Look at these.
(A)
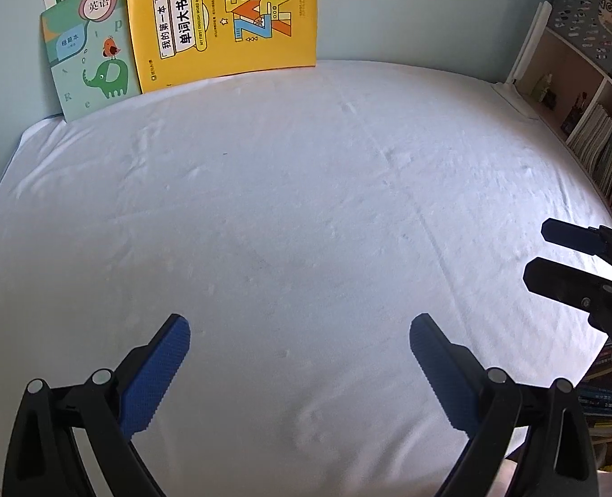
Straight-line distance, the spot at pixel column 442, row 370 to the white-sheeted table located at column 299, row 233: 7.4 inches.
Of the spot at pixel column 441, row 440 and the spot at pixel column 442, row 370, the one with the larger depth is the spot at pixel column 441, row 440.
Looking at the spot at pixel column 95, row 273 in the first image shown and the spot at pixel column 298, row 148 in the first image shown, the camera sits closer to the spot at pixel column 95, row 273 in the first image shown.
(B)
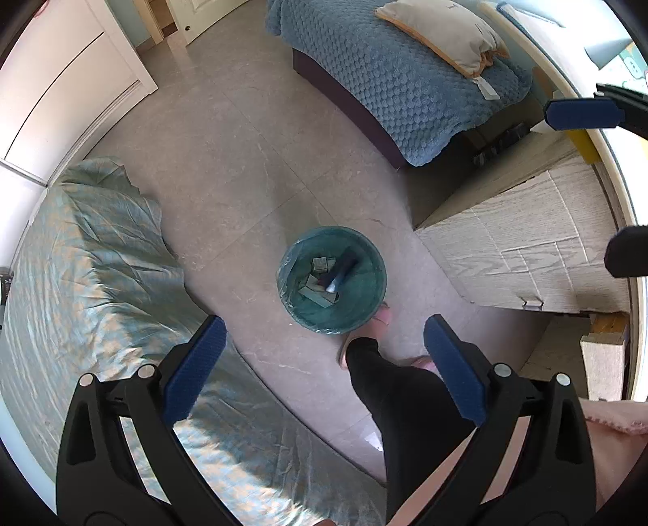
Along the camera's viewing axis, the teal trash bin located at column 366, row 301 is 23.0 inches out.
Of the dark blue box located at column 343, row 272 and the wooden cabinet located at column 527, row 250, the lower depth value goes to the wooden cabinet.
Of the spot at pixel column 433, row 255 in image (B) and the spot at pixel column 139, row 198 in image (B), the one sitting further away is the spot at pixel column 433, row 255 in image (B).
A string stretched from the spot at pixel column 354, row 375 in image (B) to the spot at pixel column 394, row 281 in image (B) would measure 13.8 inches.
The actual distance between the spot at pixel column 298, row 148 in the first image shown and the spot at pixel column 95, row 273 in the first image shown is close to 10.3 inches.
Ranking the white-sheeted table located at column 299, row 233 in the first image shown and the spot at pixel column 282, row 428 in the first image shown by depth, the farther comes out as the white-sheeted table located at column 299, row 233 in the first image shown.
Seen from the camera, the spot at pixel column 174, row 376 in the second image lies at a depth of 2.6 inches.
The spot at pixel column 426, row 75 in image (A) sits 19.0 inches from the camera.
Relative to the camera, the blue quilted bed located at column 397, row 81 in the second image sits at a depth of 19.1 inches.
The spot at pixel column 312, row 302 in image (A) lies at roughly 8.8 inches from the camera.
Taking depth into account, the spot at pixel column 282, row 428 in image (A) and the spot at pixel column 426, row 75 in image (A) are 26.1 inches apart.
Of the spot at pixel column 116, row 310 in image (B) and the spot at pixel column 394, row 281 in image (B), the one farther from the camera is the spot at pixel column 394, row 281 in image (B).
